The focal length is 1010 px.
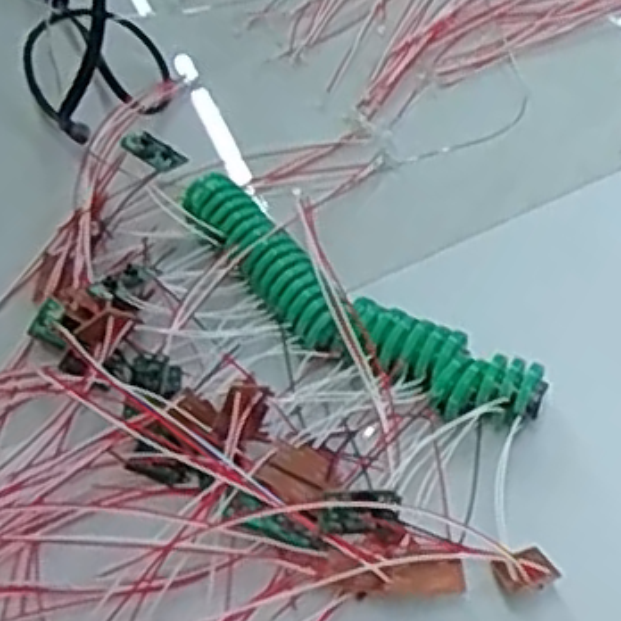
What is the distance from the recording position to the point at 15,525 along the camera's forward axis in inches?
16.33

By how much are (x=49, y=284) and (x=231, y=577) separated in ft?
0.594

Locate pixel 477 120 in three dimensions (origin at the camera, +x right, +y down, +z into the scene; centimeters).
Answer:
(8.5, -9.7, 50.4)

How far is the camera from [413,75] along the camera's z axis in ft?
1.744

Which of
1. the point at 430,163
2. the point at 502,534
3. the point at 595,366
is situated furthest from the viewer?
the point at 430,163

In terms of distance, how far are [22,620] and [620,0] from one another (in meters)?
0.416

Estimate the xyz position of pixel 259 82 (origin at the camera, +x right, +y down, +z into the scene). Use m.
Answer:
(-0.028, -0.125, 0.557)

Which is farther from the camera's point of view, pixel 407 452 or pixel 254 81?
pixel 254 81

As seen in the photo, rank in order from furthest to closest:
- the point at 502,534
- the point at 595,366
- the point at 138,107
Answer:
1. the point at 138,107
2. the point at 595,366
3. the point at 502,534

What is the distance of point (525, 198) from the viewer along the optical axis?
1.546 feet

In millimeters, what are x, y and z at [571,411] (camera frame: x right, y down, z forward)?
(105, 41, 402)

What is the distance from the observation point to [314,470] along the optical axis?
1.298 feet

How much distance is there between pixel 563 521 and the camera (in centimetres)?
37.3

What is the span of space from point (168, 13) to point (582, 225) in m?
0.274

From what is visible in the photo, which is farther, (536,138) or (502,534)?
(536,138)

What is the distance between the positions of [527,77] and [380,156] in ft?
0.295

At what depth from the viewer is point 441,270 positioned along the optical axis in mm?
459

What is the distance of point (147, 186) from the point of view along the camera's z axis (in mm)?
496

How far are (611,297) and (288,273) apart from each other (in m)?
0.143

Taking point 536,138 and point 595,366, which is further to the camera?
point 536,138

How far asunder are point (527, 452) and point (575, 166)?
160mm

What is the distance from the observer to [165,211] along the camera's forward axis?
0.508 meters

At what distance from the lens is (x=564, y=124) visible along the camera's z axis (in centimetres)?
49.3
